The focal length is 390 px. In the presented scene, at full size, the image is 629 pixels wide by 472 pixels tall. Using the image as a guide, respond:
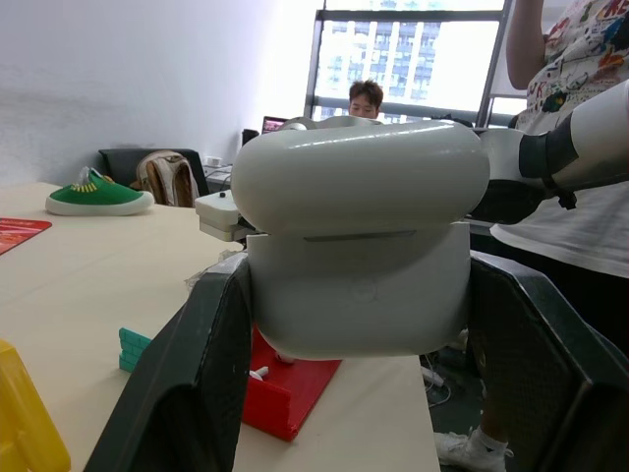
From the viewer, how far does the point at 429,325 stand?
8.6 cm

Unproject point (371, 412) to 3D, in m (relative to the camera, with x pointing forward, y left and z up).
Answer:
(0.294, -0.048, -0.131)

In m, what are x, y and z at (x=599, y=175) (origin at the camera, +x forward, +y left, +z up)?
(0.299, -0.229, 0.052)

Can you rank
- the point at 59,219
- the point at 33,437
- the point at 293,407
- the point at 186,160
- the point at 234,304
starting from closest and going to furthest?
the point at 234,304
the point at 33,437
the point at 293,407
the point at 59,219
the point at 186,160

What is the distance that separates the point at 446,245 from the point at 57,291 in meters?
0.452

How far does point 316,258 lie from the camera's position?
8.9cm

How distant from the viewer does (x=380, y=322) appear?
3.43 inches

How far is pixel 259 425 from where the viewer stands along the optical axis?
25.8 cm

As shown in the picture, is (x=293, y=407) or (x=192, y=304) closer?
(x=192, y=304)

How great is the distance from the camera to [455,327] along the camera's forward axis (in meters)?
0.088

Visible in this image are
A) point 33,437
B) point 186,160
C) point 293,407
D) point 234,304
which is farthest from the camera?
point 186,160

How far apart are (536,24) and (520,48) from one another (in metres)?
0.054

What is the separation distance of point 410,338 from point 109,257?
0.530 meters

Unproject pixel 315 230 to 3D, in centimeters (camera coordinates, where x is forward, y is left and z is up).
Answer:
(8.3, -0.2, 0.2)

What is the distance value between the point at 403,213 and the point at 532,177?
307 mm

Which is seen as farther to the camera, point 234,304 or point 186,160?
point 186,160

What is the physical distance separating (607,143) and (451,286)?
28.4 centimetres

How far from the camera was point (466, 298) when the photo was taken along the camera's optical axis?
0.293ft

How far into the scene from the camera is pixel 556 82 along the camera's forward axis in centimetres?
80.2

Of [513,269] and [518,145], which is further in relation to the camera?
[518,145]

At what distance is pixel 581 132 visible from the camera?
0.966 ft

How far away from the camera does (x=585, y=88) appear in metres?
0.746

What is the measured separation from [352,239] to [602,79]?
34.88 inches
